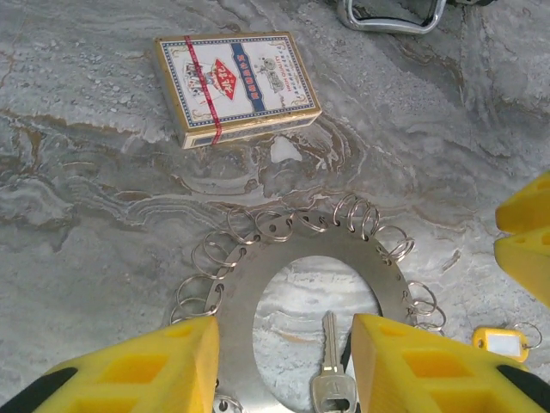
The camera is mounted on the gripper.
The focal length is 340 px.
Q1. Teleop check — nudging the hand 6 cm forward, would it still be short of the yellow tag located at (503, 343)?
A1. yes

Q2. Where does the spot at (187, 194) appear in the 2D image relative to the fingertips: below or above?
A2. In the 2D image, the spot at (187, 194) is above the fingertips.

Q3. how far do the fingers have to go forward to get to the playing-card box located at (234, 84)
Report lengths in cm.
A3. Something like 13.4 cm.

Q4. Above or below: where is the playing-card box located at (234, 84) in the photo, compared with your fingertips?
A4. In the photo, the playing-card box located at (234, 84) is above the fingertips.

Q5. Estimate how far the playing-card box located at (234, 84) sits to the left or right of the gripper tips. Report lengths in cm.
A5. It's 2.9 cm to the left.

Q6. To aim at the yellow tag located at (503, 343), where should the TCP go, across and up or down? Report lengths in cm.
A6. 15.9 cm to the right and 12.1 cm down in the gripper's own frame.

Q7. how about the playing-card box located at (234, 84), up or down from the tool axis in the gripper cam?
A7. The gripper should go up.

